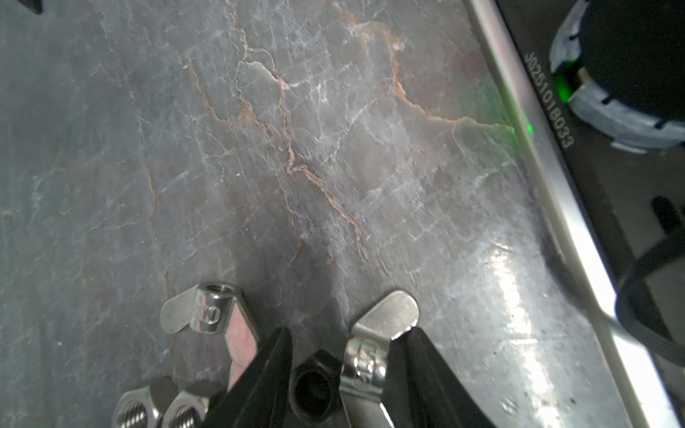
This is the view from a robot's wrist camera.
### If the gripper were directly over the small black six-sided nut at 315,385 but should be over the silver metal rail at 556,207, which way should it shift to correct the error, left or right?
right

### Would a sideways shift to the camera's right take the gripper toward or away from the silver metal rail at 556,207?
toward

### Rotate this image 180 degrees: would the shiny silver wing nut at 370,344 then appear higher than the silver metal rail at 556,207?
yes

